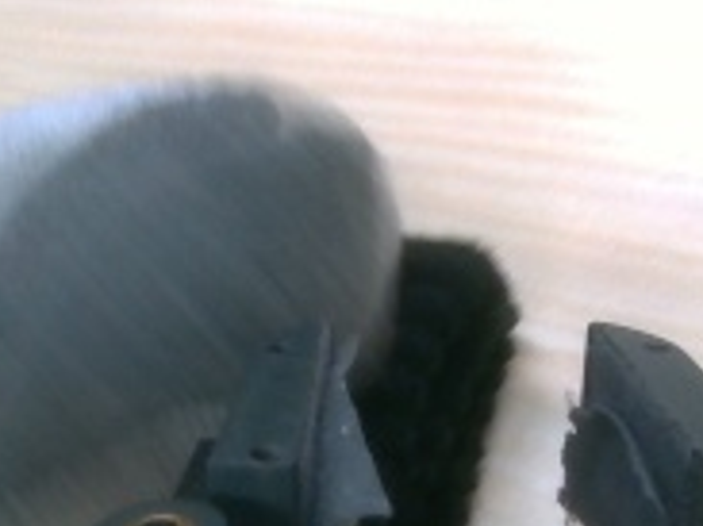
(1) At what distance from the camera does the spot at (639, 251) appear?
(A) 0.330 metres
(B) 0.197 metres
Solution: (B) 0.197 metres
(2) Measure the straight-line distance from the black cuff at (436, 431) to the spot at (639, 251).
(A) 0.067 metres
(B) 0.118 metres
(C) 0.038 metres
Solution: (A) 0.067 metres
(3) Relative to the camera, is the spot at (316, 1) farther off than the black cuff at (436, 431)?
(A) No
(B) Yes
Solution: (B) Yes
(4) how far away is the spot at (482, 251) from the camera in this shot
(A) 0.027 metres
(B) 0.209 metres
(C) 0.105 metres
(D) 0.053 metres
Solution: (B) 0.209 metres
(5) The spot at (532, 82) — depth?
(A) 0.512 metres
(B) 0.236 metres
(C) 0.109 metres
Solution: (B) 0.236 metres
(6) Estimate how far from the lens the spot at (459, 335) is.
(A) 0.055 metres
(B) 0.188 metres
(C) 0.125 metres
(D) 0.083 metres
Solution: (B) 0.188 metres
